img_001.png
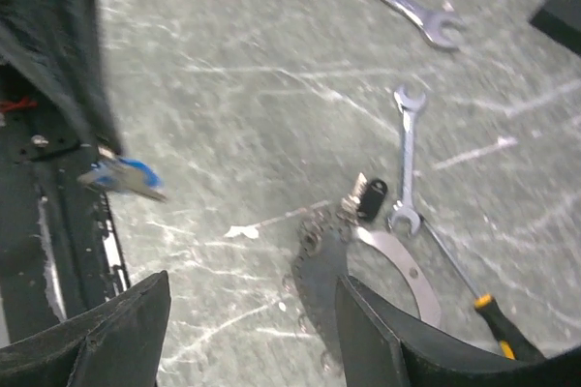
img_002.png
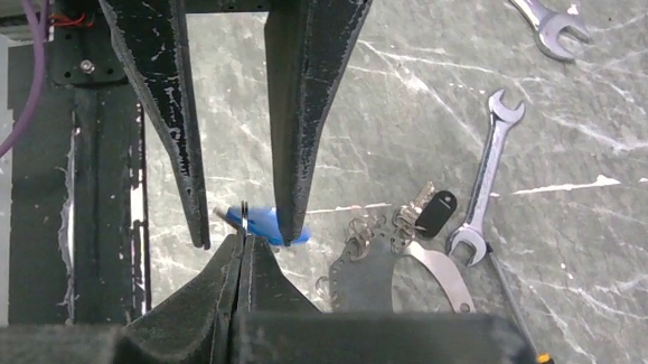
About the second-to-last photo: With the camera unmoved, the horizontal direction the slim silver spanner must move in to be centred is left.
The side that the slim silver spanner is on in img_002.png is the right.
